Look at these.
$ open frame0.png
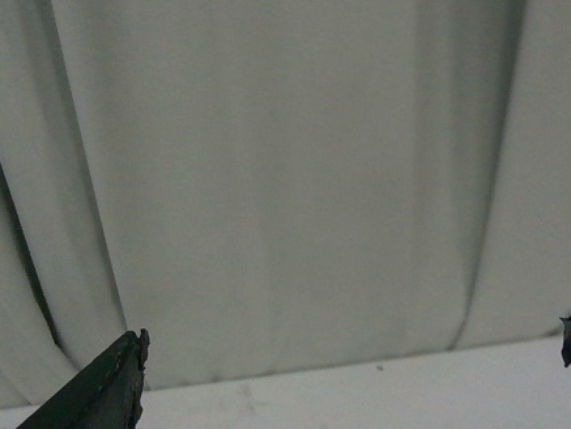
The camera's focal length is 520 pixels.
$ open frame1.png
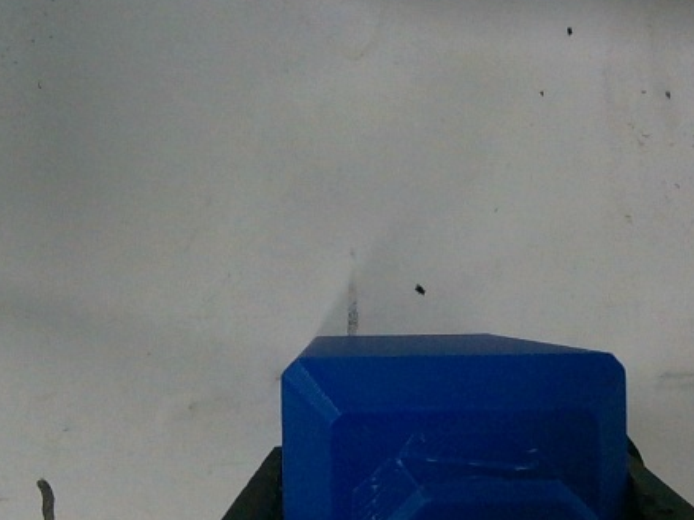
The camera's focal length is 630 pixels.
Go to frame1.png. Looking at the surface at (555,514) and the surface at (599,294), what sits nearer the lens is the surface at (555,514).
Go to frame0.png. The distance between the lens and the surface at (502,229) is 452 mm.
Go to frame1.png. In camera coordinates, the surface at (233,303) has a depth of 150 mm.
